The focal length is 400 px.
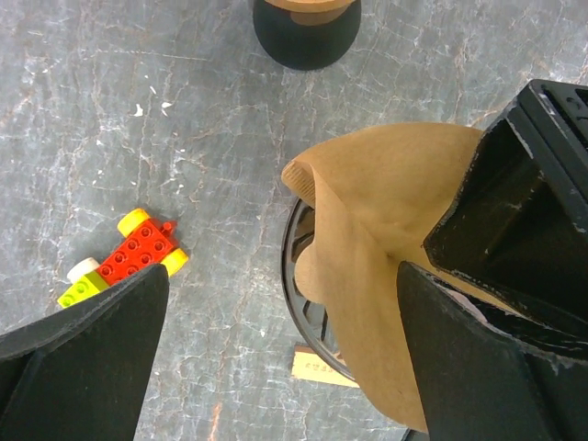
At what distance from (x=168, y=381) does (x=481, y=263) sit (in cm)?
32.2

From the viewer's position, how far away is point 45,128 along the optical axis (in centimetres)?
35.1

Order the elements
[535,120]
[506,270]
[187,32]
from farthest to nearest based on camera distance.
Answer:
[187,32], [506,270], [535,120]

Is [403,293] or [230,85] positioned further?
[230,85]

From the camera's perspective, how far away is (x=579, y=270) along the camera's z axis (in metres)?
0.104

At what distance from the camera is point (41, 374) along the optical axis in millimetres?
71

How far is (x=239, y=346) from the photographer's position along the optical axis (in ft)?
1.192

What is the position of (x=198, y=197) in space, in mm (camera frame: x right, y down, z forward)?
(-85, -21, 354)

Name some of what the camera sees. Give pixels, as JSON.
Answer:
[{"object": "glass dripper", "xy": [299, 308]}, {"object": "brown paper coffee filter", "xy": [368, 231]}]

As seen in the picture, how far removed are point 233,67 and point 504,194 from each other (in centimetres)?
28.0

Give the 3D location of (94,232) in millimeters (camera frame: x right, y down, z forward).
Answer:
(-182, 11, 357)

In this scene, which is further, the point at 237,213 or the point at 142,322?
the point at 237,213

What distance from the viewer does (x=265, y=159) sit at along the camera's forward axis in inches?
13.82

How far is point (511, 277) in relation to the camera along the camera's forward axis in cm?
12.7

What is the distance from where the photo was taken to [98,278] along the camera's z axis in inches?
12.80

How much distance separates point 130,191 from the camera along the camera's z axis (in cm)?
35.4

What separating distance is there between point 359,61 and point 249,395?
317 mm

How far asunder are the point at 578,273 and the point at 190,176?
0.304 metres
